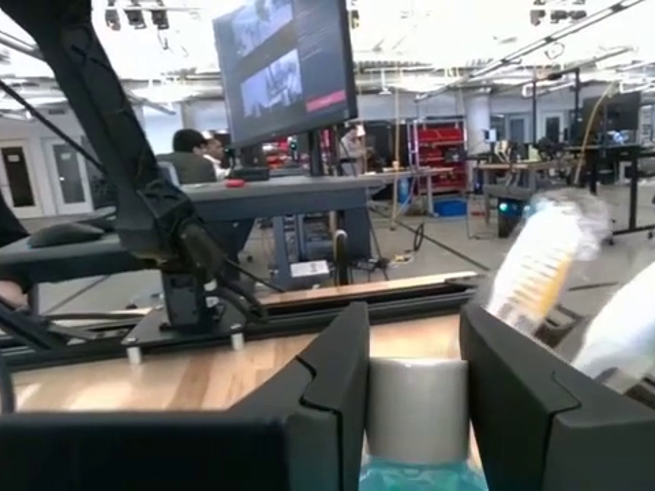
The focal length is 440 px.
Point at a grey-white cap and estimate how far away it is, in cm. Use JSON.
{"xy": [416, 400], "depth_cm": 8.7}
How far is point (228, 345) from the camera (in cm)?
49.4
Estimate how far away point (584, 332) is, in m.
0.114
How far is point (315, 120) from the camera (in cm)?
90.5
